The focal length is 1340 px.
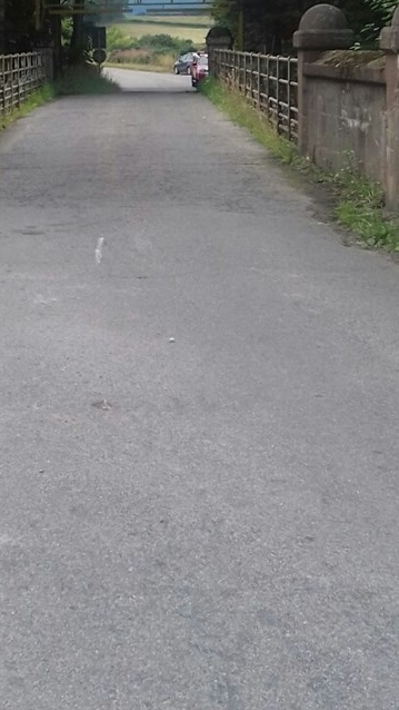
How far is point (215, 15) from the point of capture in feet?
171

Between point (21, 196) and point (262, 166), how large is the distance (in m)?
4.07

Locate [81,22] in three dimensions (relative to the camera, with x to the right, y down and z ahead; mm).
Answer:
(-5130, -14439, 57185)

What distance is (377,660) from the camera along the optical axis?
3801 mm

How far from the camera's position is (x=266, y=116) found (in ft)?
75.4

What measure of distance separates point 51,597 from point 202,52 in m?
51.6

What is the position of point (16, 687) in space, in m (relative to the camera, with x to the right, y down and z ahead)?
(-0.48, 0.86, 3.62)

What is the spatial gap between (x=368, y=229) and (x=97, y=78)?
39.9m

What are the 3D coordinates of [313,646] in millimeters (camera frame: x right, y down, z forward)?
(319, 806, 3873)

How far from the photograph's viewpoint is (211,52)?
137 ft

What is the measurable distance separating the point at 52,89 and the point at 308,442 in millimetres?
34775

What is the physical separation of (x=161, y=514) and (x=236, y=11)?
1586 inches

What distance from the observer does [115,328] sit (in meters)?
7.68

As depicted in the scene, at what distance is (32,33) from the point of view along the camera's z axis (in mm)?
42194

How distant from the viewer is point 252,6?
4025 centimetres

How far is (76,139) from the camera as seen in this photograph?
70.2 feet

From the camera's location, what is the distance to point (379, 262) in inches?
397
